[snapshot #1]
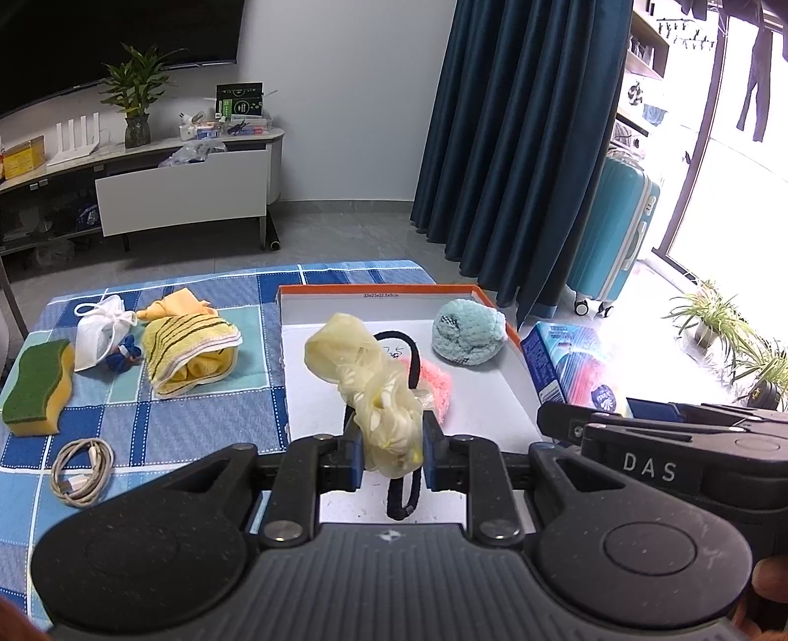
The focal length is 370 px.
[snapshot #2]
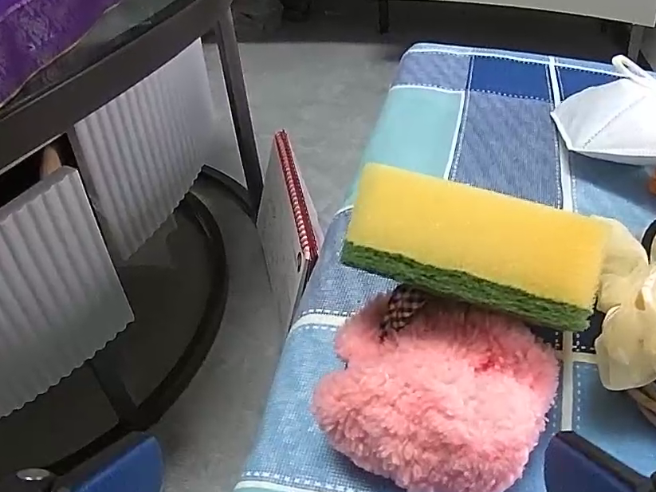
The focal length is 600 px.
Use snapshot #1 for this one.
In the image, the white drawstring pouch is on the left.
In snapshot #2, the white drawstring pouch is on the right.
